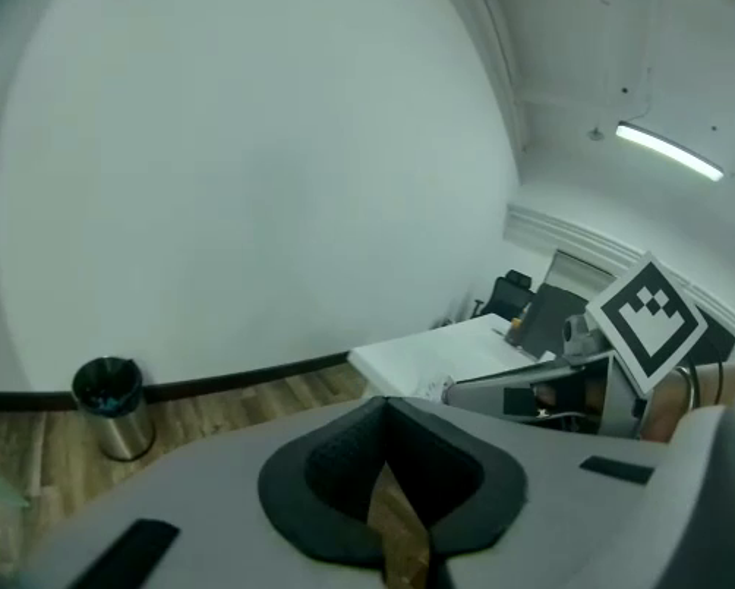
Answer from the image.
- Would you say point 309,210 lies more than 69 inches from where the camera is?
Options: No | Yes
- No
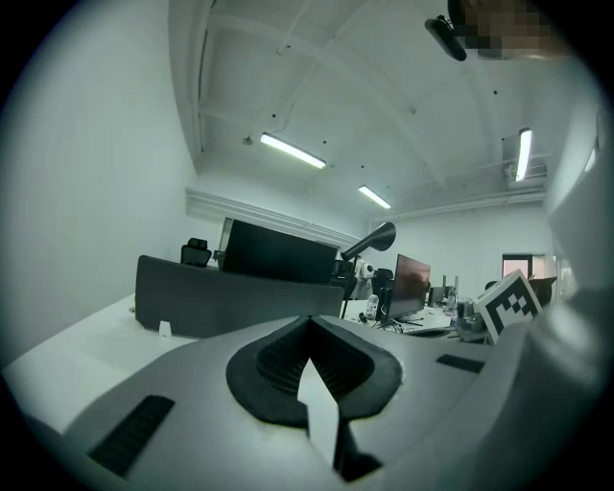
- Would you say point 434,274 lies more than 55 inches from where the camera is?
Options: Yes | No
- Yes
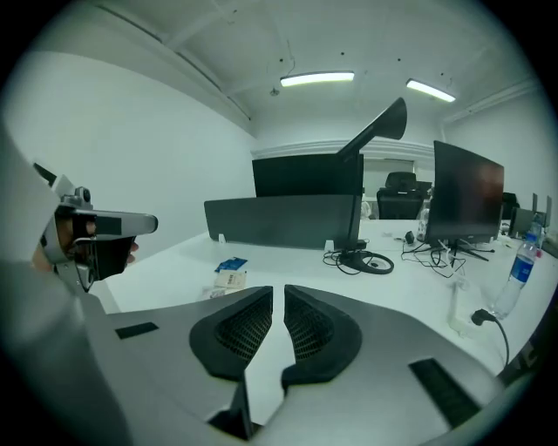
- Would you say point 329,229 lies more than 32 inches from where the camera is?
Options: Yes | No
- No
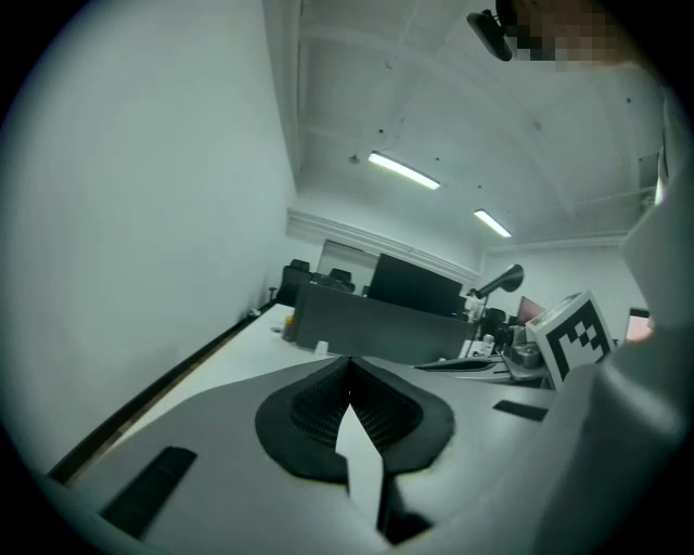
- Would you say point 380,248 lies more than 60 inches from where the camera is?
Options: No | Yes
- Yes
